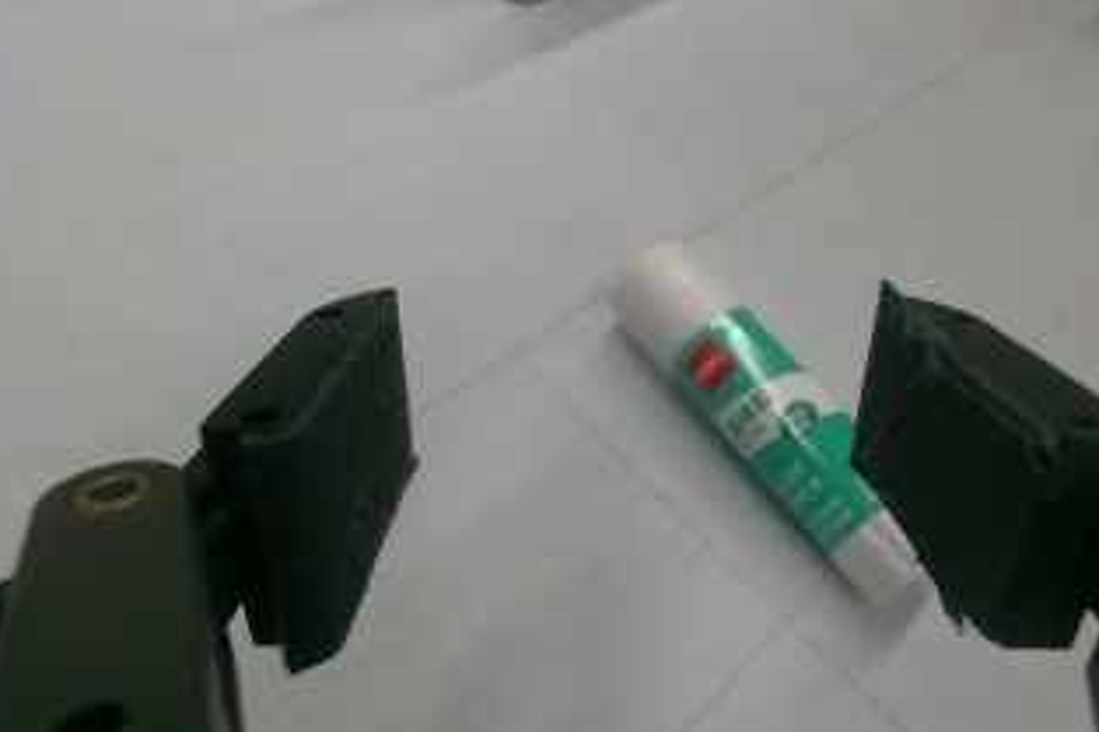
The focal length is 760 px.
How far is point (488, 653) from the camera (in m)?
0.15
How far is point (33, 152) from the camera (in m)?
0.21
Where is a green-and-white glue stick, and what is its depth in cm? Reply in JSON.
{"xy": [771, 411], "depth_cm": 16.7}
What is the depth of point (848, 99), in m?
0.27
